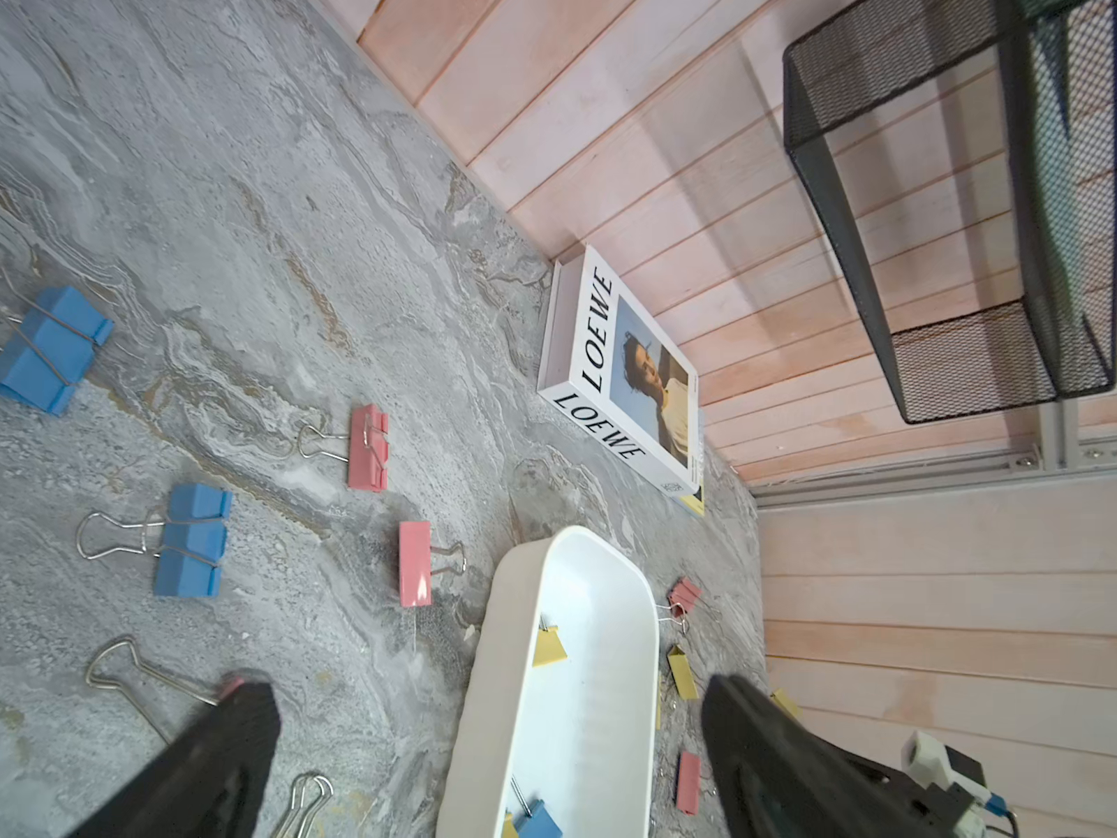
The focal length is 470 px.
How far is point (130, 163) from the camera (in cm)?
25.6
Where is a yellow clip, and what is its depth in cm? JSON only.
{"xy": [685, 682], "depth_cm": 51.3}
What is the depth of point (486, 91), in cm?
42.6
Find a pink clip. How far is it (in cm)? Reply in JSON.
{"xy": [368, 446], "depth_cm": 29.5}
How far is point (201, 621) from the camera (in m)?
0.236
